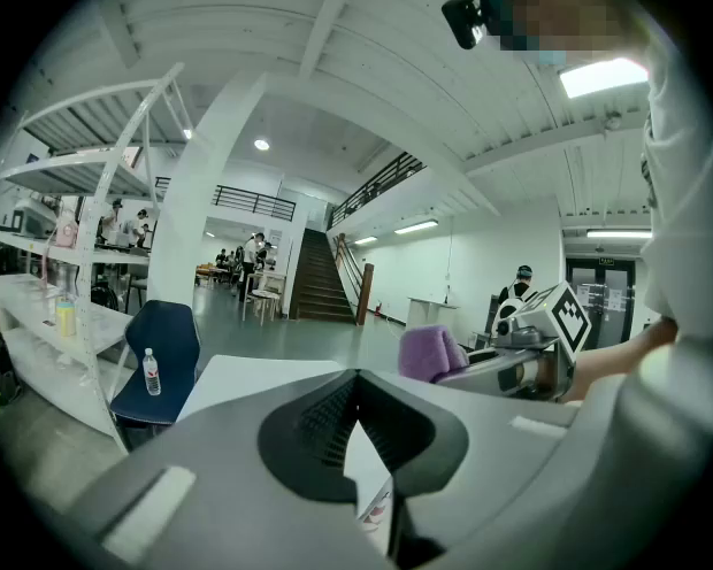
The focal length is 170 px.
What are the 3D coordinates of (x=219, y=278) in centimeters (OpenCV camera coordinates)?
(-402.2, -18.1, 432.1)

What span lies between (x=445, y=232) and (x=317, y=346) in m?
3.242

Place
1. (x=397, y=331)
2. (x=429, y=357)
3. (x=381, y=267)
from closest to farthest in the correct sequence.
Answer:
1. (x=429, y=357)
2. (x=397, y=331)
3. (x=381, y=267)

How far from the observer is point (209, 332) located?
1591mm

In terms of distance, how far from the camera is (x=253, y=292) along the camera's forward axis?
7.353 ft

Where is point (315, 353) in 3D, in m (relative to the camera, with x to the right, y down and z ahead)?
(-0.449, 0.756, 1.818)

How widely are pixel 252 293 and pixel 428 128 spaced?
9.838 ft

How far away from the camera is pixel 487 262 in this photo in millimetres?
2563

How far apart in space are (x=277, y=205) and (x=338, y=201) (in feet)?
7.394

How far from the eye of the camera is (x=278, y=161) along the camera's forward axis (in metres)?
5.030

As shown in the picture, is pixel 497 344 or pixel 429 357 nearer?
pixel 429 357

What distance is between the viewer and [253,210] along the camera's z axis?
5.278m

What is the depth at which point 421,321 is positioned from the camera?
10.603 ft

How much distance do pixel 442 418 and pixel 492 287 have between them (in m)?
3.247

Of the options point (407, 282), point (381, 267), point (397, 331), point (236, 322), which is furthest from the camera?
point (381, 267)

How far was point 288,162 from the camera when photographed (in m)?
5.093

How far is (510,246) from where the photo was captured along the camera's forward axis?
7.411 ft

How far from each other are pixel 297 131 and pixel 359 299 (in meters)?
4.867

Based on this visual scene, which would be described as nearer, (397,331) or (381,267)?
(397,331)

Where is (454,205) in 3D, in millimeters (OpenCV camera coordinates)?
(1852, -1507, 2854)

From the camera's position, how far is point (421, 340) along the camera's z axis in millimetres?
140

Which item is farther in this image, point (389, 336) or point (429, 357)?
point (389, 336)

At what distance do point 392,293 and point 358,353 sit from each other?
247.0cm
